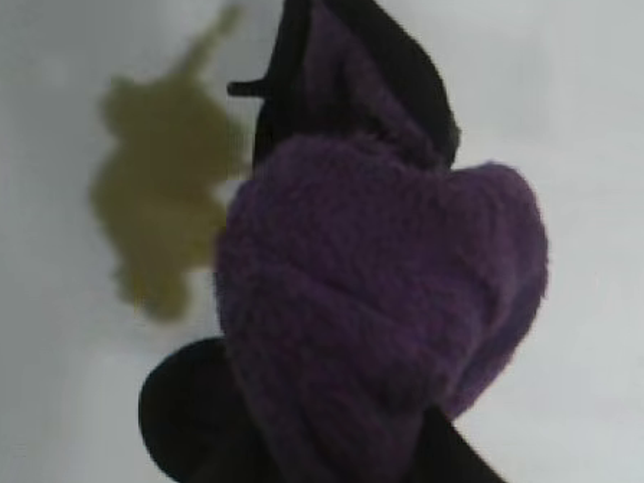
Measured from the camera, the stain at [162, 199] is 21.1 cm away.
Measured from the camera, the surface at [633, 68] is 20.1 cm away.
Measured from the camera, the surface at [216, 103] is 20.5 cm away.
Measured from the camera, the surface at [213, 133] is 20.7 cm away.
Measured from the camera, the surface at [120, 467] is 22.4 cm away.
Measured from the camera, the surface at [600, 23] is 19.9 cm away.
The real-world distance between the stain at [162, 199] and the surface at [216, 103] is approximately 3.2 cm.
